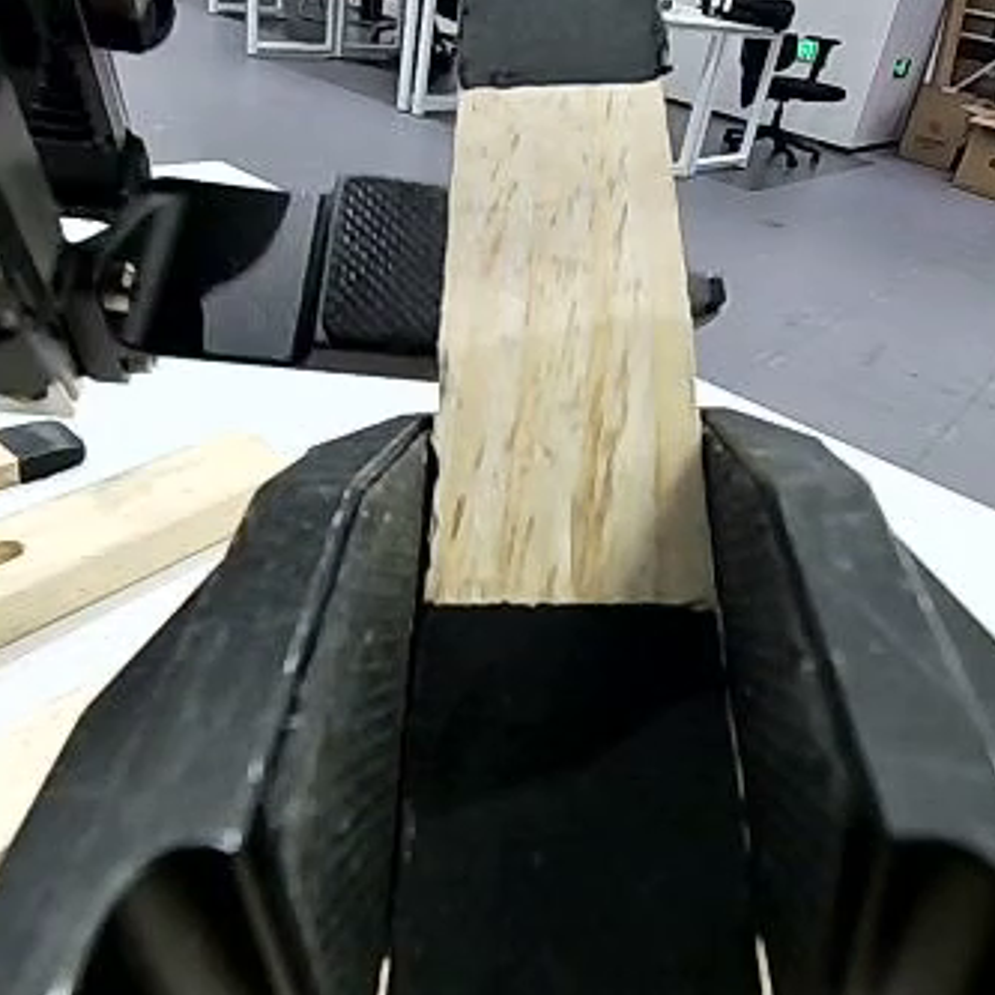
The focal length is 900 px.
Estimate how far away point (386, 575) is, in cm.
7.5
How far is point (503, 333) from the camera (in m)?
0.10
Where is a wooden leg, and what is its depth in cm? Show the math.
Location: (569, 324)
Edges: (440, 345), (691, 345)
Size in pixels = 691 - 440 = 251 px
Actual size ~ 2.7 cm
Distance = focal length * actual size / size in pixels = 900 * 2.7 / 251 = 9.7 cm
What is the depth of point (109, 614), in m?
0.29
